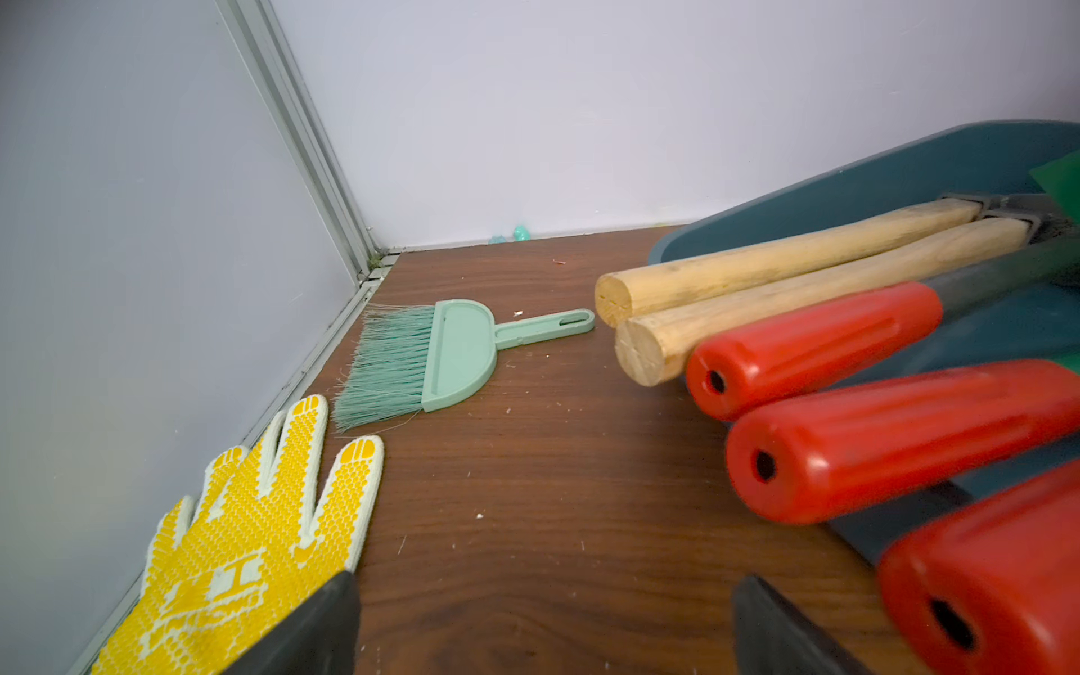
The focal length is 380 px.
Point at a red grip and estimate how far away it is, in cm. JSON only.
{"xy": [920, 441], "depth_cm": 8.8}
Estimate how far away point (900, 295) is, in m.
0.136
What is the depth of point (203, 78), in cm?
30.0
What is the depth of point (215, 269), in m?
0.302
